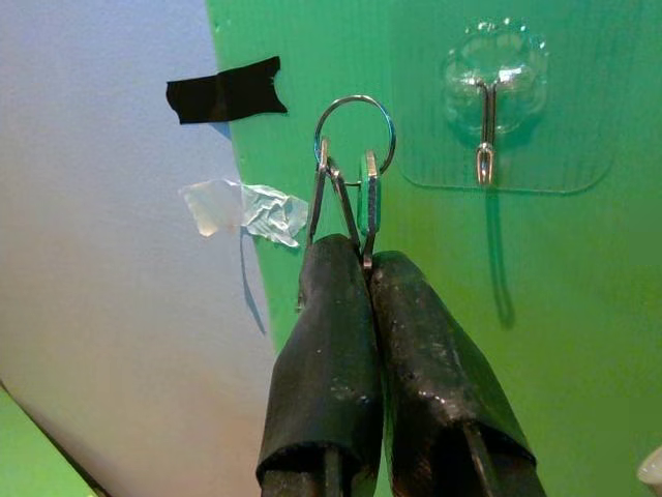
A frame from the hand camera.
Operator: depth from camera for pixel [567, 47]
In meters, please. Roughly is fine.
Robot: 0.10 meters.
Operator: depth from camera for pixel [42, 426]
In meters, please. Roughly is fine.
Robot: 0.67 meters.
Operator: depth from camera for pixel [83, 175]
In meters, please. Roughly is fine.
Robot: 0.27 meters.
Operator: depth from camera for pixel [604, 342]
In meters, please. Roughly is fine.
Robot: 0.12 meters.
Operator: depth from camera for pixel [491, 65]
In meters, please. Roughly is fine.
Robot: 0.11 meters.
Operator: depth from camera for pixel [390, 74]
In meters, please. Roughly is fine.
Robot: 0.13 meters.
